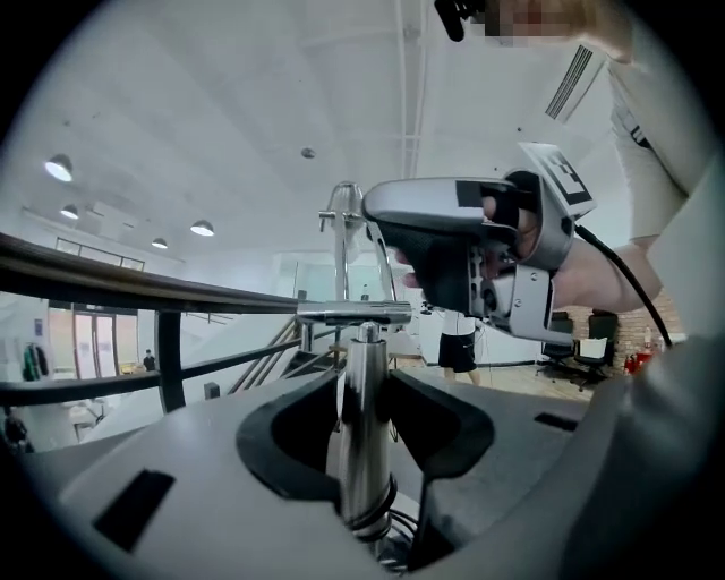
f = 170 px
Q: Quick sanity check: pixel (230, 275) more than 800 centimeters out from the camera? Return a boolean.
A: false
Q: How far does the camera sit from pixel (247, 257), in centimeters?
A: 420.5 centimeters
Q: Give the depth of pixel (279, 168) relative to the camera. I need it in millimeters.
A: 2940 millimeters
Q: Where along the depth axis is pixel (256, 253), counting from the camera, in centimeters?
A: 415.9 centimeters
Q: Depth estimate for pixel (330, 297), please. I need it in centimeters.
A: 550.6 centimeters
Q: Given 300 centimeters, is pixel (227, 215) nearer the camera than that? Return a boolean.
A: false
